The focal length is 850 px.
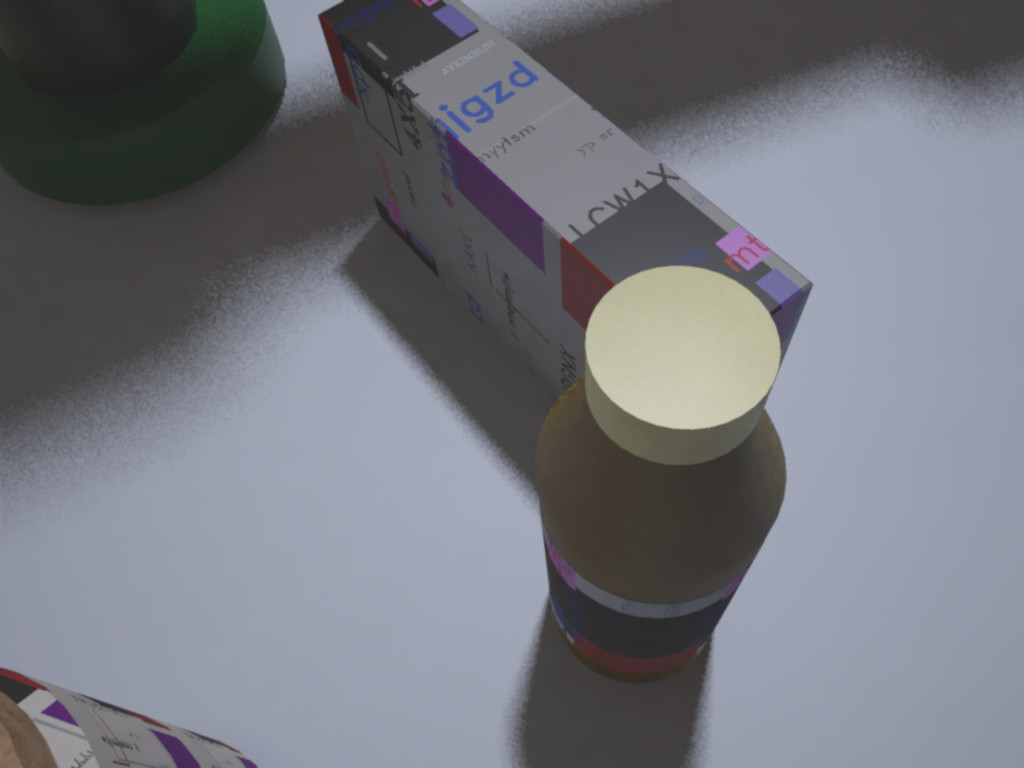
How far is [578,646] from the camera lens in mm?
237

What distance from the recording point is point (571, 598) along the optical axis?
0.199m

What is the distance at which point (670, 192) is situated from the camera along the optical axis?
21.6 cm

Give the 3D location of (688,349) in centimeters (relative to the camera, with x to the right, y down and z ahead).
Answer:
(2.7, -0.5, 13.2)

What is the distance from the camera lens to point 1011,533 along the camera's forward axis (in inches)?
10.33

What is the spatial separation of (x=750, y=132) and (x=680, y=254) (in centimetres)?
17.2

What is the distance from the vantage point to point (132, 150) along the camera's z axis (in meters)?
0.330

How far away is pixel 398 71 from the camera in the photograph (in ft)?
0.804

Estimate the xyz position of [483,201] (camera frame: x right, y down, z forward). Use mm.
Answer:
(-8, -51, 239)

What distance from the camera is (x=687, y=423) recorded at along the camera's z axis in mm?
126

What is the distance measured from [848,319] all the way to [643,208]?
0.127 m

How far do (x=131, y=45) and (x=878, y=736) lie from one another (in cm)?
34.9

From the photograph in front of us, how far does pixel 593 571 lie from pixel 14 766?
10.1 centimetres

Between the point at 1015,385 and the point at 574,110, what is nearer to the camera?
the point at 574,110

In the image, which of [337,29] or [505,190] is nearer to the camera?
[505,190]

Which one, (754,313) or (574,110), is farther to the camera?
(574,110)

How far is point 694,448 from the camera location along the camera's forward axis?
13.2 cm
